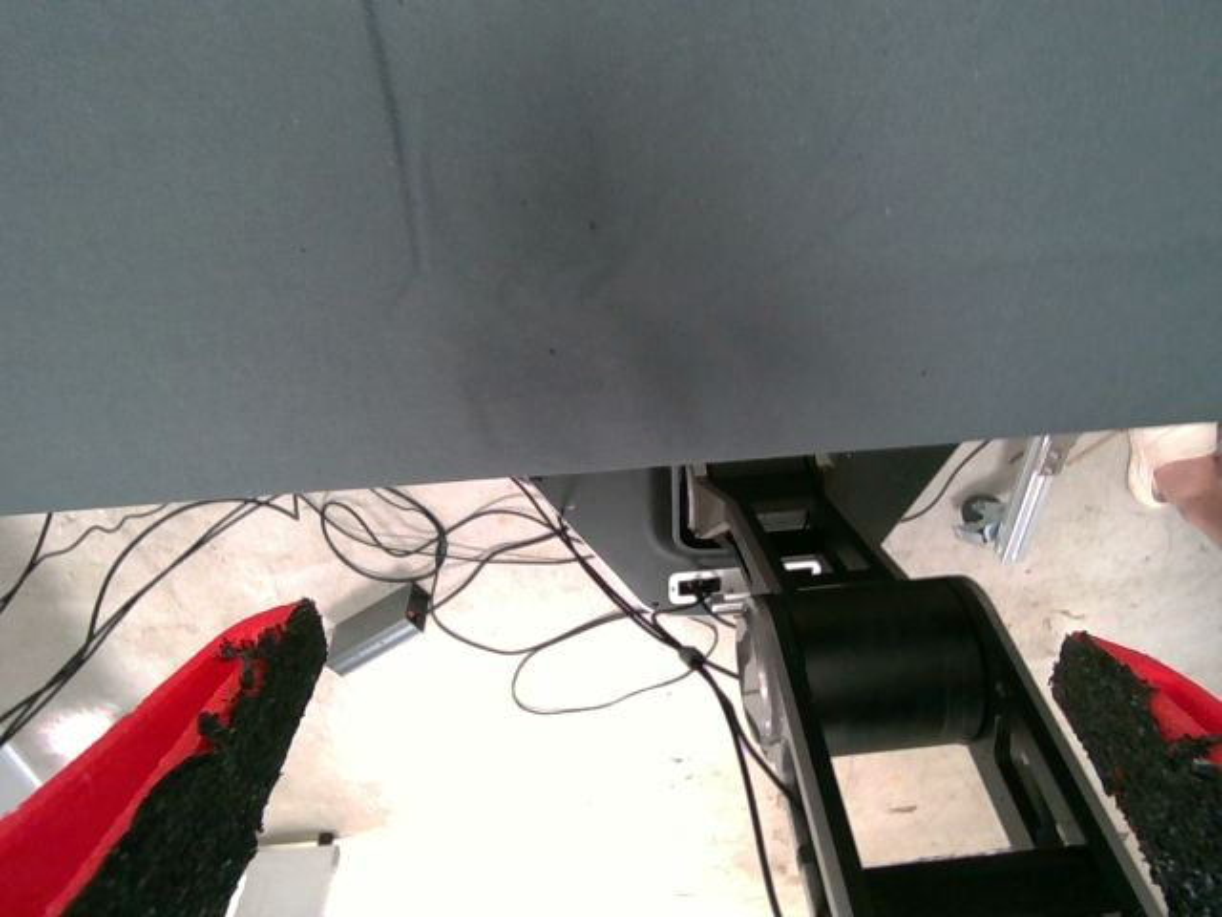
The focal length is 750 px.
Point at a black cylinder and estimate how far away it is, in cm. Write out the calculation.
Position in the image: (892, 654)
Edges: (807, 674), (979, 654)
Size in pixels = √((979 - 807)² + (674 - 654)²) = 173 px
Actual size ≈ 11.9 cm
Depth = focal length × actual size / size in pixels = 750 × 11.9 / 173 = 51.6 cm
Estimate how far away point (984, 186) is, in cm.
19.5
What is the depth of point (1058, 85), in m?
0.183
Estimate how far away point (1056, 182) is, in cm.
19.6
